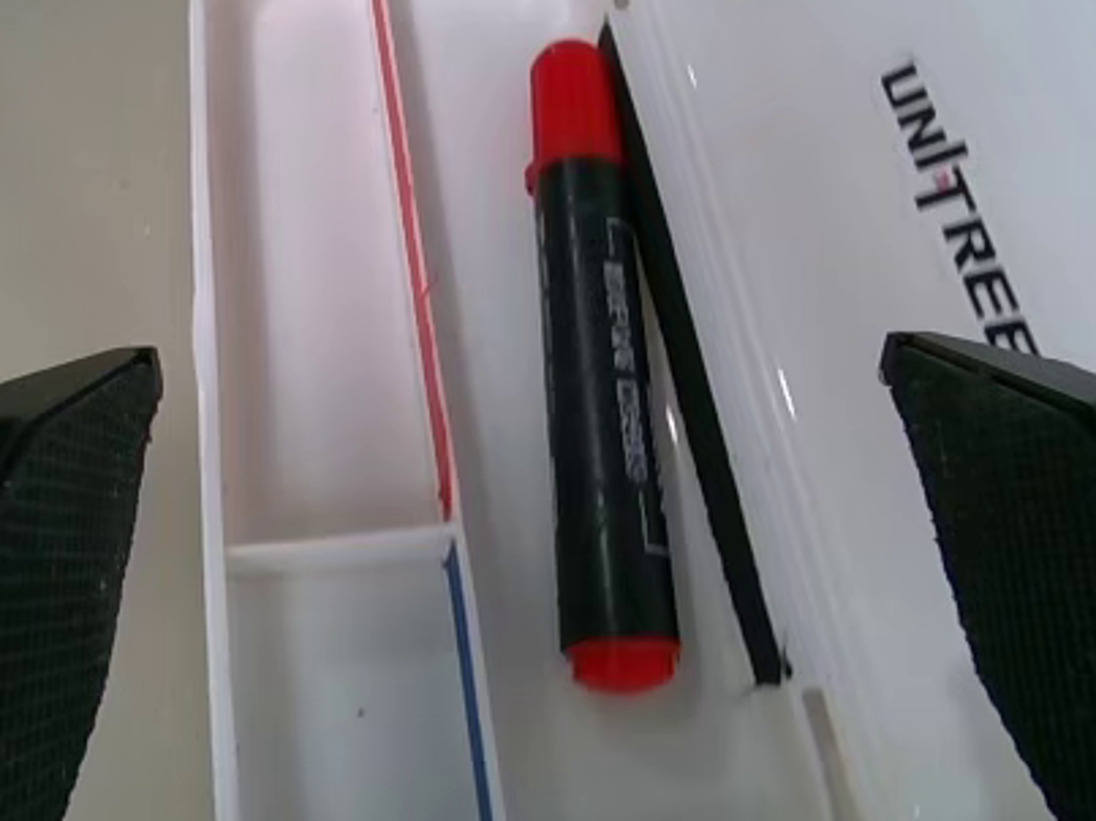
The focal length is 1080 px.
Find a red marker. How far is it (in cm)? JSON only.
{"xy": [599, 373], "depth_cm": 19.1}
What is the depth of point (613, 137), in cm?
21.6
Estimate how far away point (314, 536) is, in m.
0.192
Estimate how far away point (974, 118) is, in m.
0.164
